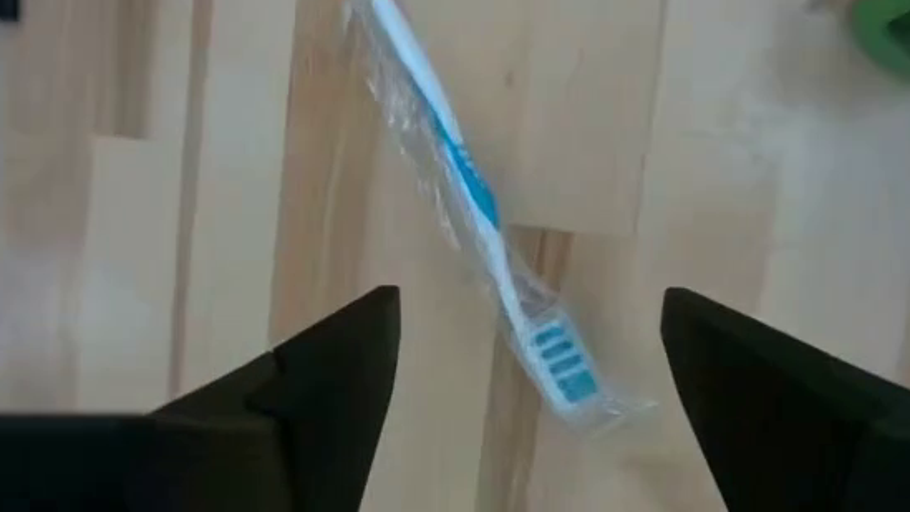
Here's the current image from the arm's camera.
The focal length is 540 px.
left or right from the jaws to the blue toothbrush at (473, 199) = left
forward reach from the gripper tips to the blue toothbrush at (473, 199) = 8.3 centimeters
